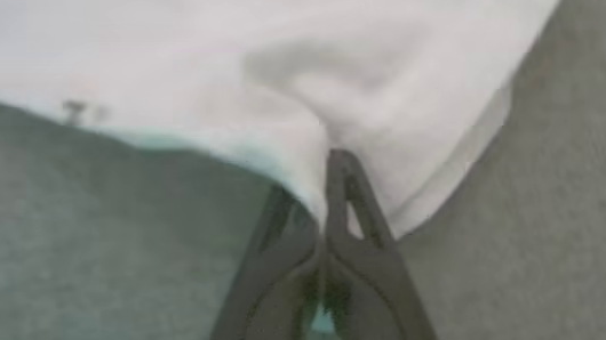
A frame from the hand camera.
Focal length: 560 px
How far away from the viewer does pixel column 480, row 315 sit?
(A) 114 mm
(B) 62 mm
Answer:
(A) 114 mm
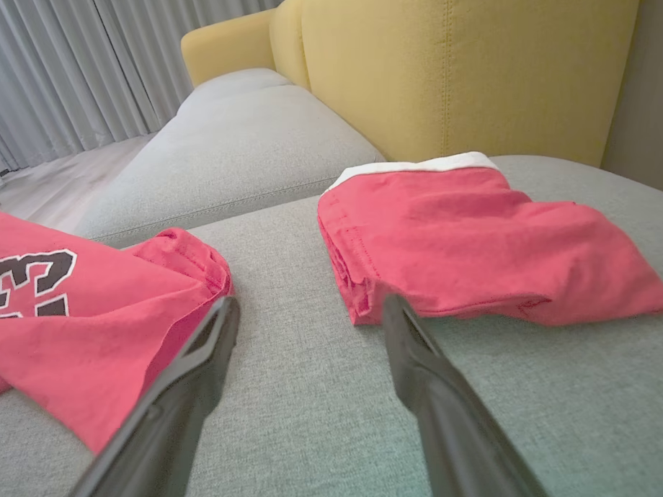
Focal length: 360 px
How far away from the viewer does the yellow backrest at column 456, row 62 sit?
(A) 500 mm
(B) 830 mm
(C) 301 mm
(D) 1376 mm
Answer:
(A) 500 mm
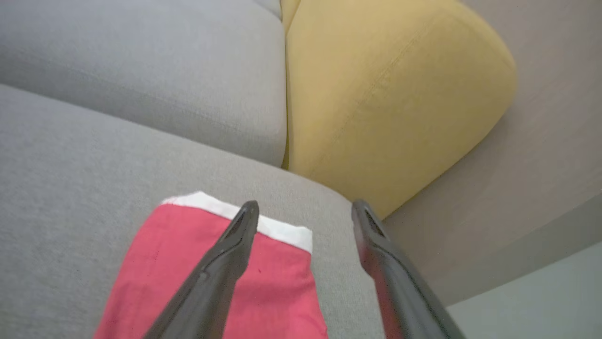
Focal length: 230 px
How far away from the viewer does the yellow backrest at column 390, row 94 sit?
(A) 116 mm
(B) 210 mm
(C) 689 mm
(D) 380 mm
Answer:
(D) 380 mm
